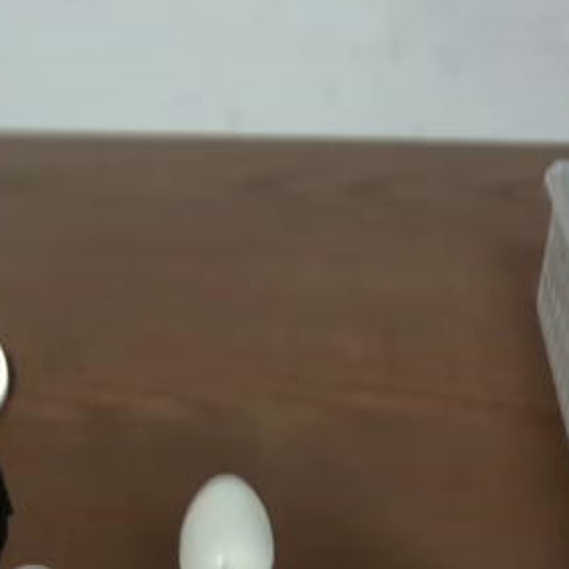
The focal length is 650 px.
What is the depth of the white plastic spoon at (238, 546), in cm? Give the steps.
Actual size ≈ 3.7 cm
Opposite edges: (181, 546), (273, 546)
Size in the image = 273 - 181 = 92 px
Distance from the camera = focal length * actual size / size in the image = 650 * 3.7 / 92 = 26.1 cm
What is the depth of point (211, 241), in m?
0.457
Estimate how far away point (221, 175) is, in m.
0.544
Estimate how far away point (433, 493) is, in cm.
29.0
